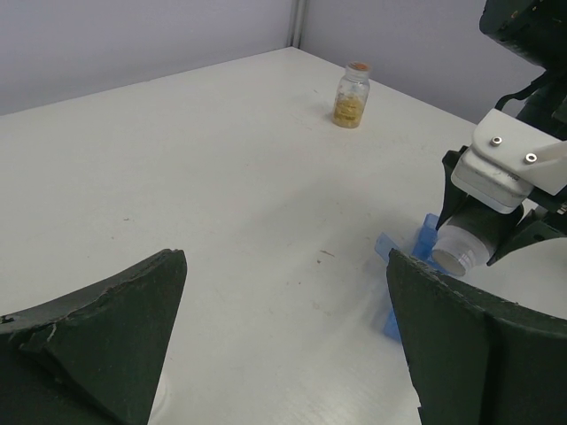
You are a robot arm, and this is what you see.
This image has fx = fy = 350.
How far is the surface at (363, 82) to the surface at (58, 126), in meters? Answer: 0.453m
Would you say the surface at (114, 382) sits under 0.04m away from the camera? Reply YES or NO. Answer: NO
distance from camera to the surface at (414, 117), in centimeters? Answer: 64.5cm
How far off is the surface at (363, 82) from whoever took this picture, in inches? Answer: 21.3in
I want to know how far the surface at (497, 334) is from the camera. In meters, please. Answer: 0.071m
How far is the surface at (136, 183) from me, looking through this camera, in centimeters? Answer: 41.5cm
